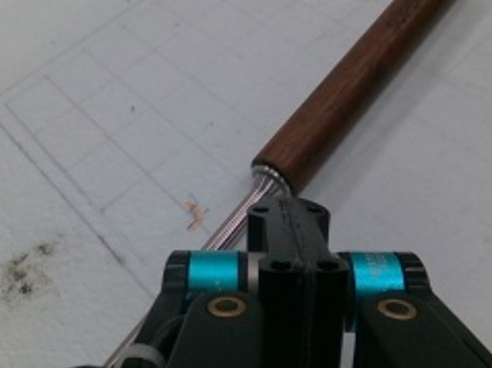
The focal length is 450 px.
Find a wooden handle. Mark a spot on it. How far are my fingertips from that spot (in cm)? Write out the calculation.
Where the fingertips would meet: pixel (278, 244), depth ≈ 11.4 cm
Wooden handle: pixel (302, 145), depth ≈ 13.2 cm
Ahead = object depth - fingertip depth = 13.2 - 11.4 = 1.8 cm
Right of the fingertips ≈ 0.9 cm
Down from the fingertips ≈ -2.8 cm
Distance = √(ahead² + right² + down²) = √(1.8² + 0.9² + (-2.8)²) = 3.4 cm
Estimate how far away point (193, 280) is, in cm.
8.1
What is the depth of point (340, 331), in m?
0.08
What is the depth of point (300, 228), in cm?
8.8
